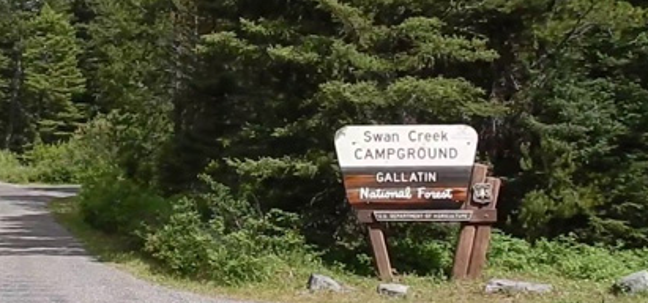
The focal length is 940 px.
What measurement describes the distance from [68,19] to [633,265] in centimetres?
6110

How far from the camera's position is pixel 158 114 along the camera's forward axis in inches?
889

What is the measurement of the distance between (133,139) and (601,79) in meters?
12.7

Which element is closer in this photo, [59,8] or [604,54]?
[604,54]

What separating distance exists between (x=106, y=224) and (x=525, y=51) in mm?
10493

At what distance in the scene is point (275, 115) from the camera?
15101mm

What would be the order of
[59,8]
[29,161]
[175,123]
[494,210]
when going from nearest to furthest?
[494,210], [175,123], [29,161], [59,8]

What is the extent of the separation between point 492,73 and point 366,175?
18.9 ft

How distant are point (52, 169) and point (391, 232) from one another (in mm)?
42716

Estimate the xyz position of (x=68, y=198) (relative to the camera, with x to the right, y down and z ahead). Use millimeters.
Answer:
(-10234, 1879, 37297)

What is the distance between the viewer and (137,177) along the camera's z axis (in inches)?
969

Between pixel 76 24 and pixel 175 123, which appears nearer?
pixel 175 123

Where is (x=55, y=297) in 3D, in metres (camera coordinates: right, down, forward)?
(-3.32, 1.81, 11.57)

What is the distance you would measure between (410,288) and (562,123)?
603 centimetres

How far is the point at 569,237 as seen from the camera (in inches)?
666

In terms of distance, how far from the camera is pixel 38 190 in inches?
1778

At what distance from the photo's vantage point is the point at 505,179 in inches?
701

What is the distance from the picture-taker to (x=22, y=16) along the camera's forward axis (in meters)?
70.0

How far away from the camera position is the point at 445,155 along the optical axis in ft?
42.5

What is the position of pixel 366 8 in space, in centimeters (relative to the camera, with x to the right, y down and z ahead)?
(64, -217, 1434)

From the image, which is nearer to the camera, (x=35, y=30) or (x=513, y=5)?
(x=513, y=5)

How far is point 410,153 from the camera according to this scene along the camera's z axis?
13.0 meters

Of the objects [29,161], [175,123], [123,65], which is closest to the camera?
[175,123]
